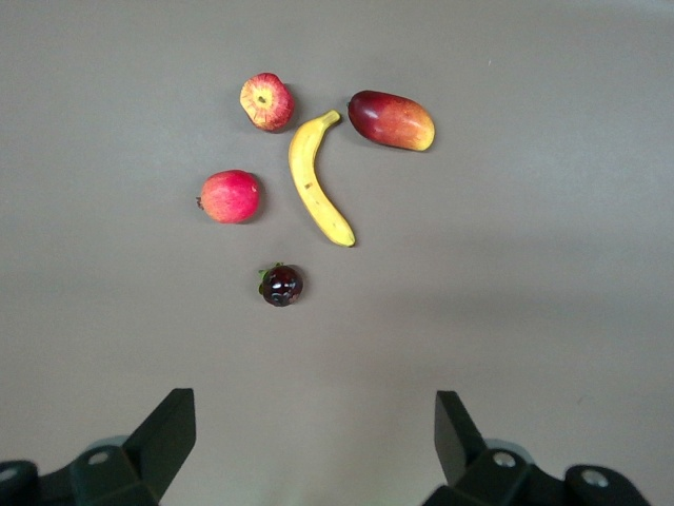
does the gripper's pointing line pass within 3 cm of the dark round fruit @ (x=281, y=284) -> nope
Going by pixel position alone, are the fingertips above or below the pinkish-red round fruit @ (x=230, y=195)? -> below
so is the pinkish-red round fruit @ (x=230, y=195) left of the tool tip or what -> yep
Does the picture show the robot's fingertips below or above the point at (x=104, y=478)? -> above
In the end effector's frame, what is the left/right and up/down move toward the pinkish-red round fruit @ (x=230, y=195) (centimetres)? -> 14 to the left, 11 up
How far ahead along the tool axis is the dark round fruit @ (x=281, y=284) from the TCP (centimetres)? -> 42
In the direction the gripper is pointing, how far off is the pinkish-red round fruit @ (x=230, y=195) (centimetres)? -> 39
